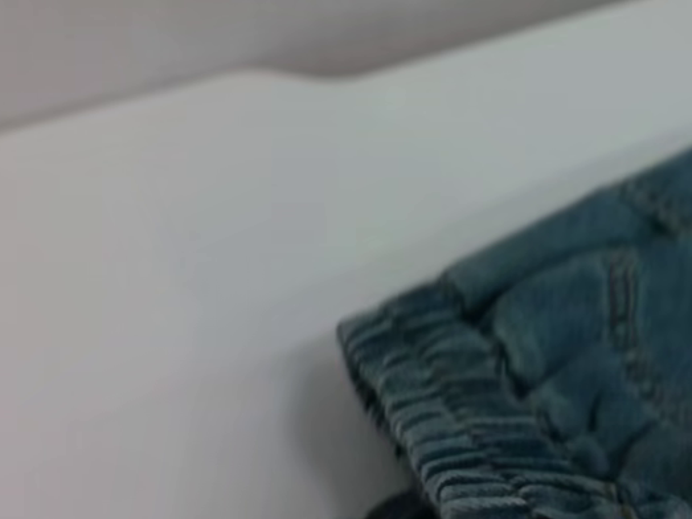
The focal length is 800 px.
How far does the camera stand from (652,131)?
0.34m

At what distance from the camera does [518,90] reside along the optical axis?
36.3 cm

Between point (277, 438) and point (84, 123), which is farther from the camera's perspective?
point (84, 123)

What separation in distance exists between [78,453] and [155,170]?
127mm

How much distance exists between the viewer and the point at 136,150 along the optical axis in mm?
358

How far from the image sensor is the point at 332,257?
12.62 inches

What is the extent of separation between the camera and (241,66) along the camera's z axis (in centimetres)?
37.7

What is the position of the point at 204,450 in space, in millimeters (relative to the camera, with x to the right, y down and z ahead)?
(-49, 66, 279)

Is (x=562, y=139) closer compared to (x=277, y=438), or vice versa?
(x=277, y=438)

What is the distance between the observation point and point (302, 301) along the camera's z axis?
310 millimetres

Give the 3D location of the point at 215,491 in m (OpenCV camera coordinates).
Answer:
(-0.044, 0.078, 0.273)

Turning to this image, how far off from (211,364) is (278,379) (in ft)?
0.09

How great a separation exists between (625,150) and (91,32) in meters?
0.23

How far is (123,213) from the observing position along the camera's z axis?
1.111 ft

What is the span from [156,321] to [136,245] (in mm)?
38

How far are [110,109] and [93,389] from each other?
0.14m

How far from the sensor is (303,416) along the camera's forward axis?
0.932 ft

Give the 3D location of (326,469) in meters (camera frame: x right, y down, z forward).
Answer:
(-0.007, 0.071, 0.274)

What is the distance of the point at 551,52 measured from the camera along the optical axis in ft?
1.23

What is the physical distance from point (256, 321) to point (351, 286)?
39 millimetres
